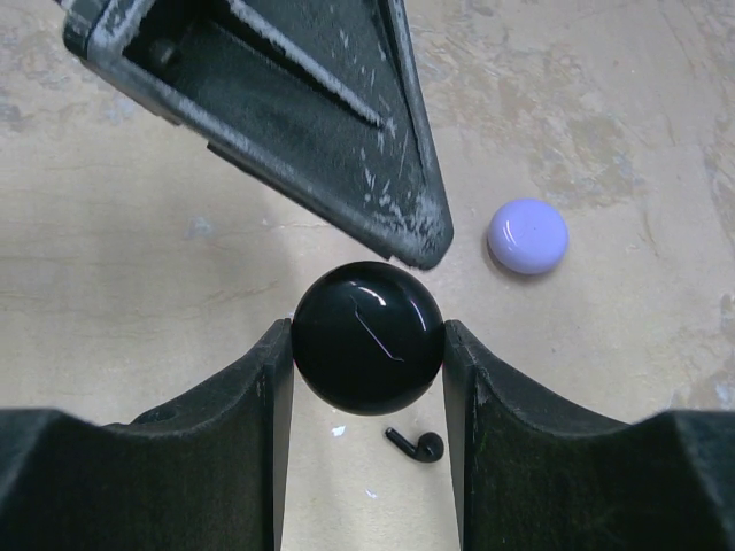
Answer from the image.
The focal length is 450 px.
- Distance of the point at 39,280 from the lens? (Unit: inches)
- around 10.5 in
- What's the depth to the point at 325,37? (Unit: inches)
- around 3.8 in
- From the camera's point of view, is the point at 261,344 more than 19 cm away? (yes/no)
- no
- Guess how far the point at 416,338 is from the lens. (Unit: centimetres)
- around 13.3 cm
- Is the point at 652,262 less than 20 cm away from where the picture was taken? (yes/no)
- no
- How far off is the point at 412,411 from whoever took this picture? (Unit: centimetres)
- around 25.7 cm
